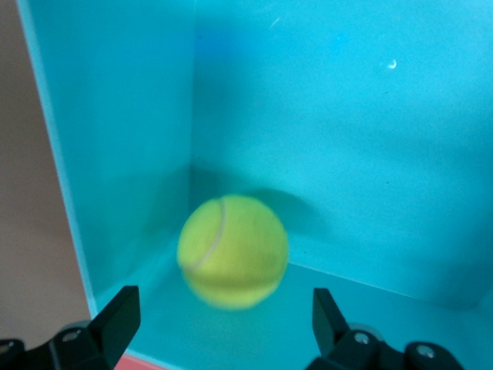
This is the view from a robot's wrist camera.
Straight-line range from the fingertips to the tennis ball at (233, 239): 3.0 cm.
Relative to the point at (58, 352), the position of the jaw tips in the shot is higher.
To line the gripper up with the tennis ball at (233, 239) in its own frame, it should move 0.3 cm to the right and 2.9 cm up.
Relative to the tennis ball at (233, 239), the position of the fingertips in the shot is lower.
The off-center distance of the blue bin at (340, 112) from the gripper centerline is 6.3 cm to the right.
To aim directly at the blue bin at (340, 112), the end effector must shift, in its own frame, up.
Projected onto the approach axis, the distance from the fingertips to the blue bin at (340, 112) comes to 1.6 cm.
